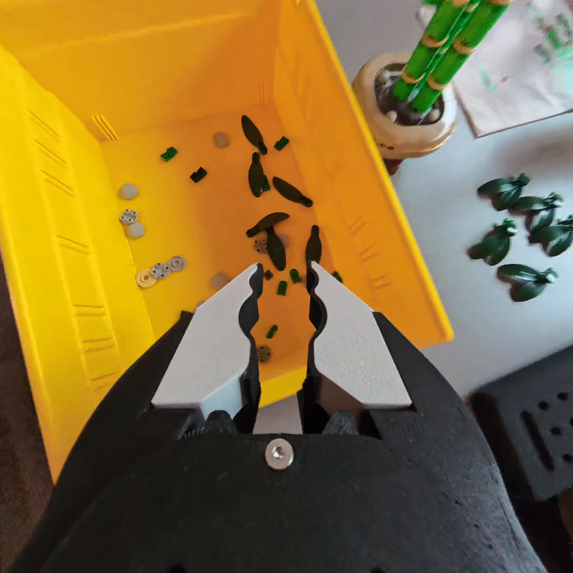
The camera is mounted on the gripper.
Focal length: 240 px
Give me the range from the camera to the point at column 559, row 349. 0.250 m.
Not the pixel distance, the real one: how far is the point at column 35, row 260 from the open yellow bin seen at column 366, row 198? 0.203 m.
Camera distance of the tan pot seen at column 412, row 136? 0.211 m.
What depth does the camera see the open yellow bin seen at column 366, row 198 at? 0.166 m.
